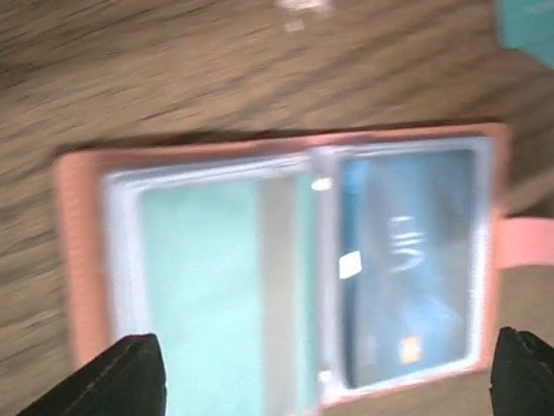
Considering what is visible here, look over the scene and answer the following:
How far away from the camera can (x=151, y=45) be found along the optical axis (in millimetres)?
162

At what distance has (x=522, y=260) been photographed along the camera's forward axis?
22.9 cm

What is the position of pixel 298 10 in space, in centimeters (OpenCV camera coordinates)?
(0.7, -6.3, 17.2)

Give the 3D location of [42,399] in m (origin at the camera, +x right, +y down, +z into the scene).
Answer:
(-0.029, 0.023, 0.072)

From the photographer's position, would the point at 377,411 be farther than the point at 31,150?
Yes

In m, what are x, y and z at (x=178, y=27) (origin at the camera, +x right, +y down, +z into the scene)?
(-0.029, -0.053, 0.163)

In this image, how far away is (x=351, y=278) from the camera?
195 millimetres

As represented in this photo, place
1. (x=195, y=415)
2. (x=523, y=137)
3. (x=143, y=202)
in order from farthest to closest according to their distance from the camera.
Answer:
(x=523, y=137)
(x=195, y=415)
(x=143, y=202)

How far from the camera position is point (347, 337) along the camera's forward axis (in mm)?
201

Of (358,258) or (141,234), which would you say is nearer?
(141,234)

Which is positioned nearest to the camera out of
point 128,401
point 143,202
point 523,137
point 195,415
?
point 128,401

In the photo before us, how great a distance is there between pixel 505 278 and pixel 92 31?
7.24 inches

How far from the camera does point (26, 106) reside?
157 mm

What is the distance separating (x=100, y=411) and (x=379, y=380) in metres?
0.154

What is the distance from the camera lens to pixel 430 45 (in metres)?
0.189

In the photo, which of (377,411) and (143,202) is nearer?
(143,202)

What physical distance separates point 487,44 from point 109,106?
0.135m

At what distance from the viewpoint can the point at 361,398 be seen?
222mm

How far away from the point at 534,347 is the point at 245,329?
11.4cm

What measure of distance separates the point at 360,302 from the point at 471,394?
0.084 metres

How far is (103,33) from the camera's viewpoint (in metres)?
0.157

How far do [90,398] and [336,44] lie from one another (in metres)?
0.138

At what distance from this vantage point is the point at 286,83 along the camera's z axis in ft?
0.582
